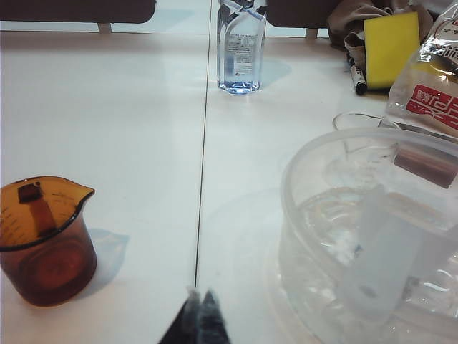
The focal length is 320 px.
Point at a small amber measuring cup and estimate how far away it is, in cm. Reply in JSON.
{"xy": [45, 240], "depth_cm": 16.8}
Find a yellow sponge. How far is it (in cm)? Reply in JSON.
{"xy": [391, 48], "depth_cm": 44.6}
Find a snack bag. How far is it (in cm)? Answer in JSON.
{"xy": [433, 86], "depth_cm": 33.3}
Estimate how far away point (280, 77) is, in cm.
50.1
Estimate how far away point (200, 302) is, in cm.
21.1
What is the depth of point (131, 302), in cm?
20.9
